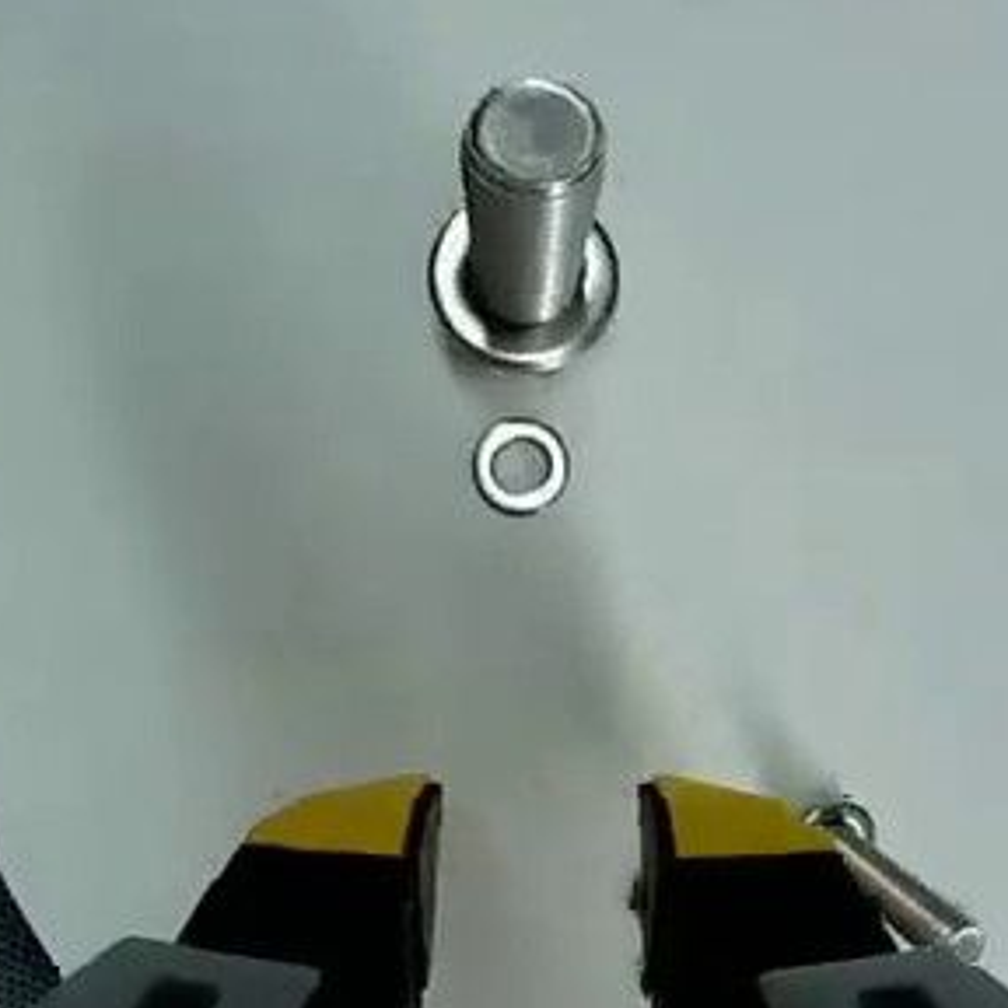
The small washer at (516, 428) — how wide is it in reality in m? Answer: It's about 0.019m across.
